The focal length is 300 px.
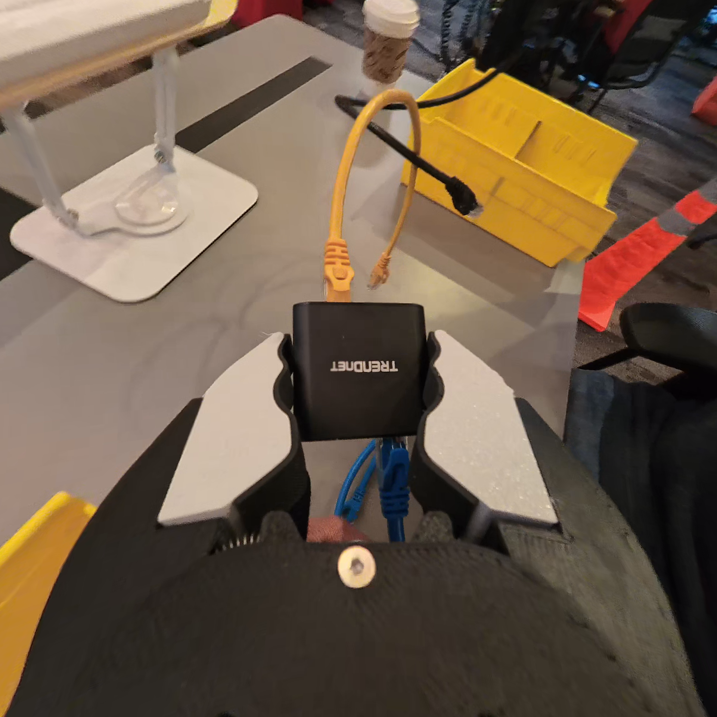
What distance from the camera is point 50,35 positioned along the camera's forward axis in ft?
0.589

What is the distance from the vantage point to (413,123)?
0.176m

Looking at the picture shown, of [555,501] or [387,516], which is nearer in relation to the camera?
[555,501]

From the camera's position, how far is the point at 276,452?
0.073 meters

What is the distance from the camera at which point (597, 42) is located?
5.466ft

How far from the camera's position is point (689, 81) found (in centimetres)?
341.4

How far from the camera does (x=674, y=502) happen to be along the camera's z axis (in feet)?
0.877

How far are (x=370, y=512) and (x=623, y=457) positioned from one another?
0.278 metres

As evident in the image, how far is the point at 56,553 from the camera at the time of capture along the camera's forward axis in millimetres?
156

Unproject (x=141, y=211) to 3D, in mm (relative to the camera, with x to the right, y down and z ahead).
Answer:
(-247, -168, 343)

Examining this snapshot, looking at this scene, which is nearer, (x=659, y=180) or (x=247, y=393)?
(x=247, y=393)

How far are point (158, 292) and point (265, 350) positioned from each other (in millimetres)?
276

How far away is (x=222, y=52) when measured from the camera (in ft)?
1.794

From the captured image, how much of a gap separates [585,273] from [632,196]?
1309 mm

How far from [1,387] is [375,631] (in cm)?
36.7

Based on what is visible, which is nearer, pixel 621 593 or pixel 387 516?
pixel 621 593

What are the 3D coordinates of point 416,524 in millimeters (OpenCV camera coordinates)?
(50, 144, 261)

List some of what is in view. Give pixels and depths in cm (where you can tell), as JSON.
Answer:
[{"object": "yellow bin", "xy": [516, 174], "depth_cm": 37.1}, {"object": "small black switch", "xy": [359, 368], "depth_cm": 11.0}, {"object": "orange cord", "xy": [338, 264]}, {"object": "blue cord", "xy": [394, 485]}, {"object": "document stand", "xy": [132, 229], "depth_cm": 33.4}]
